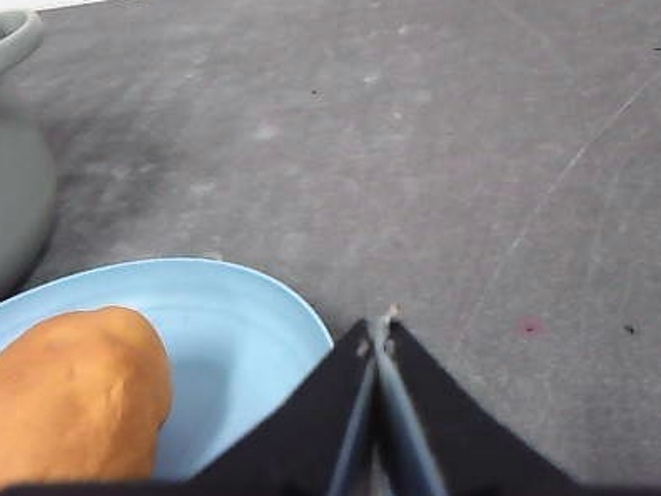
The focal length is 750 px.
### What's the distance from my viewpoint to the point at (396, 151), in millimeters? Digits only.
422

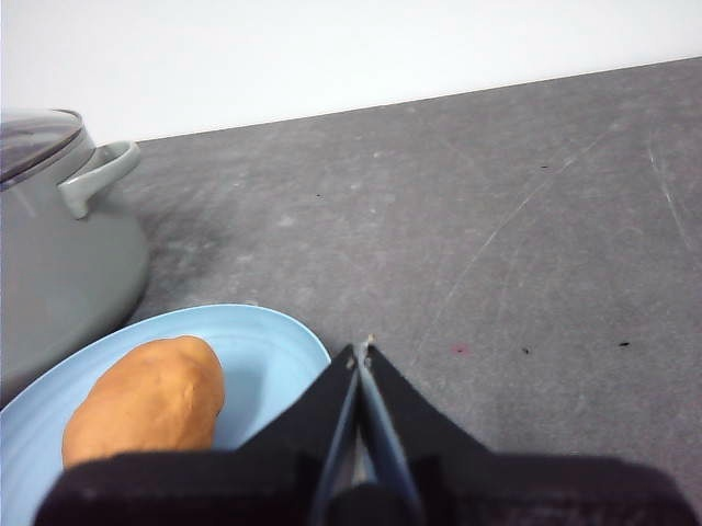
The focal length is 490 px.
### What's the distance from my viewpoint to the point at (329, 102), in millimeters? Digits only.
740

